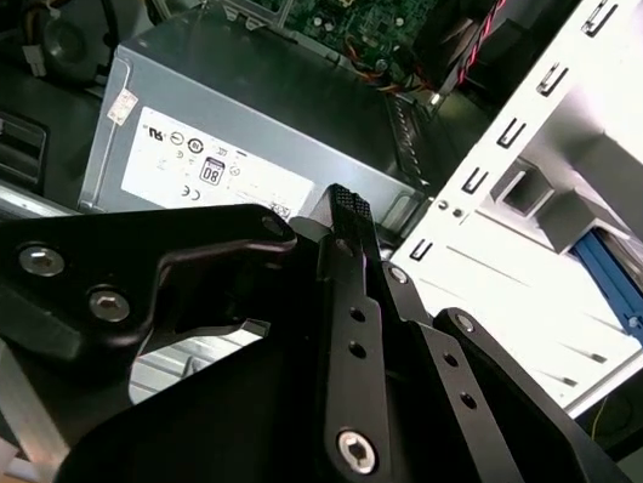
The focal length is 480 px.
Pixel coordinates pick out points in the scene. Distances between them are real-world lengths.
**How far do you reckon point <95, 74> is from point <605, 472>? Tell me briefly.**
From point <95, 74> to point <605, 472> it is 364mm.

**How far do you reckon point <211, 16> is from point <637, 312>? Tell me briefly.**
From point <211, 16> to point <637, 312> it is 302mm.

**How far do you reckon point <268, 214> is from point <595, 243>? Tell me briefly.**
From point <268, 214> to point <595, 243> it is 305mm.

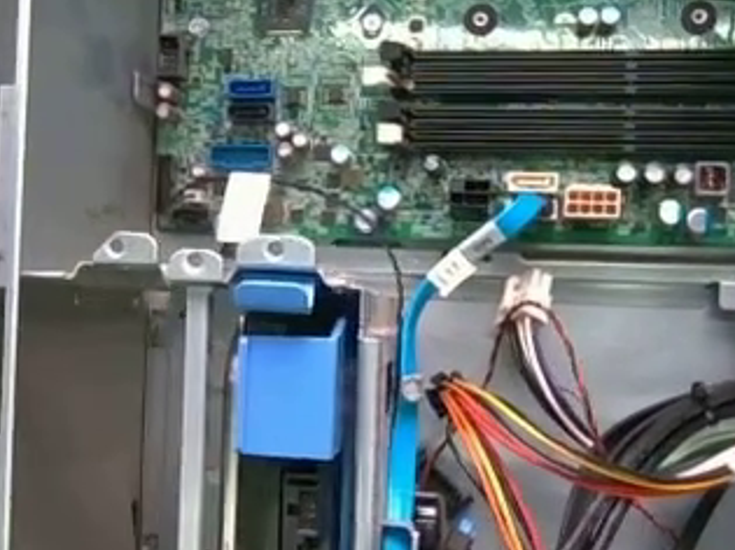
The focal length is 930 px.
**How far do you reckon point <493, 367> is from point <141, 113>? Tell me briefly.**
From point <493, 367> to point <141, 113> it is 161mm.

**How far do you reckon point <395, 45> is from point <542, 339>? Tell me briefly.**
From point <395, 45> to point <542, 339> it is 117mm.

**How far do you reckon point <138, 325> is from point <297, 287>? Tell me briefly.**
From point <138, 325> to point <297, 287> it is 171mm.

